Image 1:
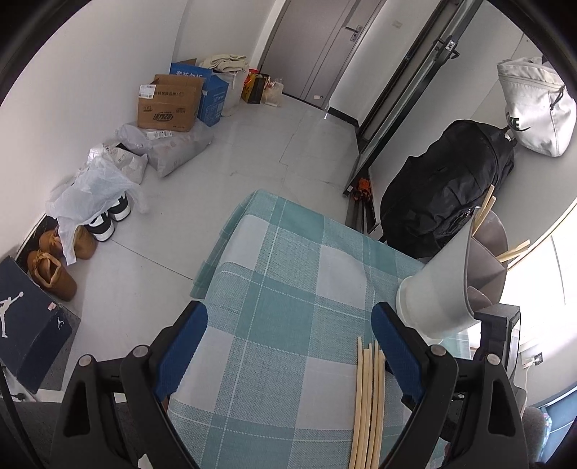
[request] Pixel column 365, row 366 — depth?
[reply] 20.8 centimeters
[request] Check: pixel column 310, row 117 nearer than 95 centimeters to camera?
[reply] no
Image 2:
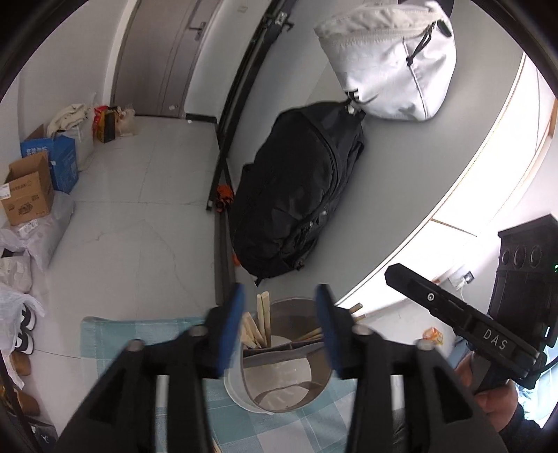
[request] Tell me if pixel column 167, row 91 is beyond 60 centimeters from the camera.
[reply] yes
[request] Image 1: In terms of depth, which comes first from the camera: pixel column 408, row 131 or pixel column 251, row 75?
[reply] pixel column 408, row 131
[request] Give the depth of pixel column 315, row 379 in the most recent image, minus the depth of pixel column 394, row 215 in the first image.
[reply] -36.6 centimeters
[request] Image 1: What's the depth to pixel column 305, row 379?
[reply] 18.2 centimeters
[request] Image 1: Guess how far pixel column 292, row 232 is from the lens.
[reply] 28.3 centimeters
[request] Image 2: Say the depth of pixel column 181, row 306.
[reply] 71.2 centimeters
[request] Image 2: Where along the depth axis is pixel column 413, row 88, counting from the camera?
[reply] 21.8 centimeters
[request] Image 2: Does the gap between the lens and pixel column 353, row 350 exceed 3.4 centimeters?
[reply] yes
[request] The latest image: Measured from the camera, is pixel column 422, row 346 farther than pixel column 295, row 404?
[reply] no
